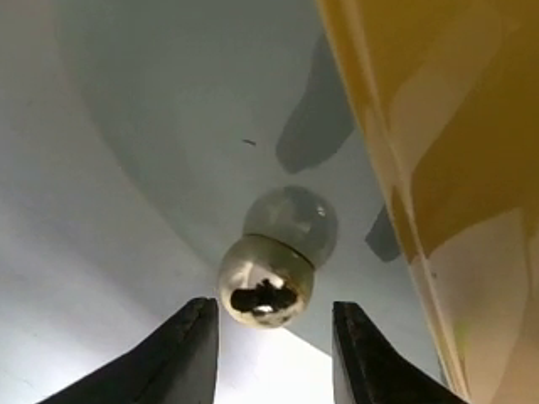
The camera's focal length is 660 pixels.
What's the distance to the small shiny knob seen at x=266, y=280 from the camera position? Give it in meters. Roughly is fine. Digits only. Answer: 0.15
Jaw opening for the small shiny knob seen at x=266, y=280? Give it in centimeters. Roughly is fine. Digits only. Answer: 2
